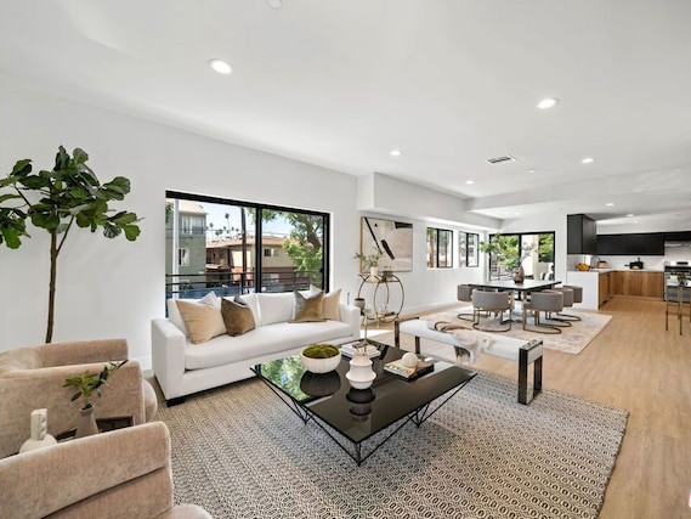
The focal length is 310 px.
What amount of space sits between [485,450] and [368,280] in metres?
3.93

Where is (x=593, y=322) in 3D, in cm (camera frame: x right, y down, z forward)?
(480, 122, 583)

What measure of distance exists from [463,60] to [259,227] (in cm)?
331

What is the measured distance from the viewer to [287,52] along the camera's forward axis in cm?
228

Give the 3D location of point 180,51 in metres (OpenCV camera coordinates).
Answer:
(-1.18, -1.50, 2.32)

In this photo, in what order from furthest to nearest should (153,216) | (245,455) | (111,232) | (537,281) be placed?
(537,281) → (153,216) → (111,232) → (245,455)

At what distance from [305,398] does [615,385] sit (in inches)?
123

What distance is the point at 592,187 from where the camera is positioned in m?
5.58

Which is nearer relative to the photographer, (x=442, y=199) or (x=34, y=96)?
(x=34, y=96)

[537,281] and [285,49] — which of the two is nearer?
[285,49]

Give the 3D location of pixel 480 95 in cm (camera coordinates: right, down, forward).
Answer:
(123, -148, 278)

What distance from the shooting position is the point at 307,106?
308 centimetres

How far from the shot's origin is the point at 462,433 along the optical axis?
2210mm

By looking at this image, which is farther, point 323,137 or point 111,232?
point 323,137

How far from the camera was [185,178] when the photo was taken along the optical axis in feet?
12.6

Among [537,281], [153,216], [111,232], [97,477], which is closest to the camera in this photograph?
[97,477]

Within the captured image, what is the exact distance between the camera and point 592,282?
7382 mm

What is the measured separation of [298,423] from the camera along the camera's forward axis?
7.87ft

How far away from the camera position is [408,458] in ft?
6.43

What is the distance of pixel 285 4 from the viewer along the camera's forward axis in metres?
1.84

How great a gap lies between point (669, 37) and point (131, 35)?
3573mm

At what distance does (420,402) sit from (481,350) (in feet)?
4.33

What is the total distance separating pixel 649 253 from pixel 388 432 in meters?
11.0
